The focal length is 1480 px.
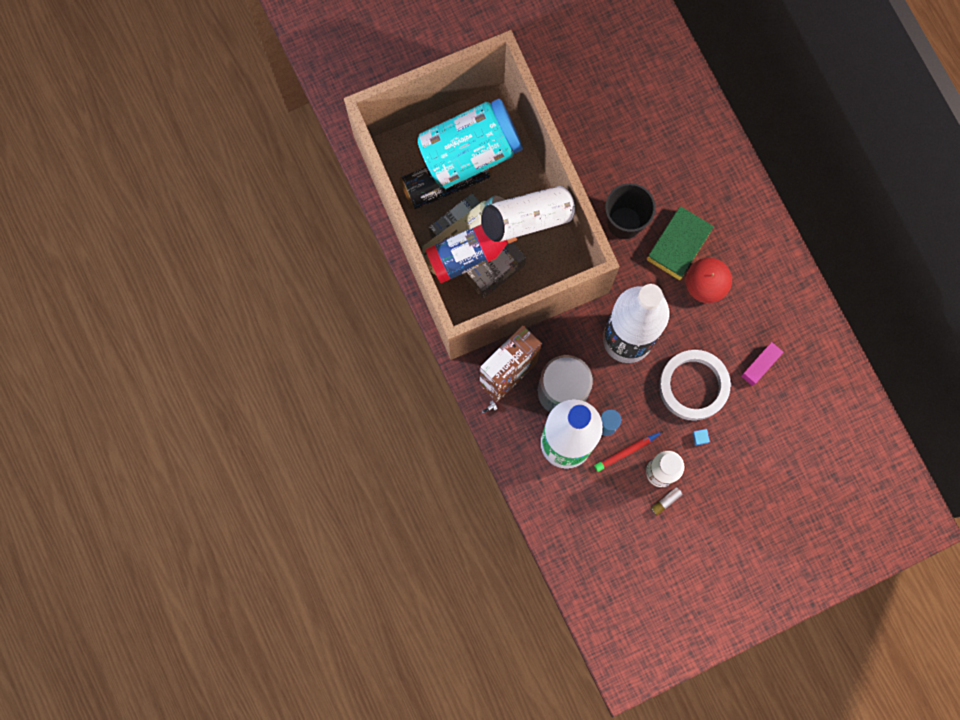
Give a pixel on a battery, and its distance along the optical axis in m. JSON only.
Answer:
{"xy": [666, 501], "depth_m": 2.160}

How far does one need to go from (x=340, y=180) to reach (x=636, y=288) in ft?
4.04

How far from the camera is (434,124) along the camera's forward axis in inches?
89.37

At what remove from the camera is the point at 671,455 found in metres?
2.07

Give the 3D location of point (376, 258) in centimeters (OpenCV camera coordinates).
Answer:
(-21.6, -21.2, 308.3)

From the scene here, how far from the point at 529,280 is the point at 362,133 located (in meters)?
0.34

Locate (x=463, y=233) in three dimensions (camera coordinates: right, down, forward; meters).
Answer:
(-0.023, -0.179, 2.091)

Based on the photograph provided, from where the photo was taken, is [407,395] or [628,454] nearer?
[628,454]

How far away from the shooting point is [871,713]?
2926 millimetres

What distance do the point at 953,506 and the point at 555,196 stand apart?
1.08 m

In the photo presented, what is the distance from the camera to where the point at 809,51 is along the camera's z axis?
2.34m

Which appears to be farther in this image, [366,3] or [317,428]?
[317,428]

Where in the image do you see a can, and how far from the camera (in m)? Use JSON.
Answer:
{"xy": [527, 213], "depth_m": 2.040}

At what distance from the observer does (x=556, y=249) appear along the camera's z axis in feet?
7.34

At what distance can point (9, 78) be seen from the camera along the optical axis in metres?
3.15

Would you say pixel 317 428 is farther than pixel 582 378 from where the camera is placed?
Yes

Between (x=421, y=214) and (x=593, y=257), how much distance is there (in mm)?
281

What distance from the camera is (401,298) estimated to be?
306.9 centimetres

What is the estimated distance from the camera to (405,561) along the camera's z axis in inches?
117.20
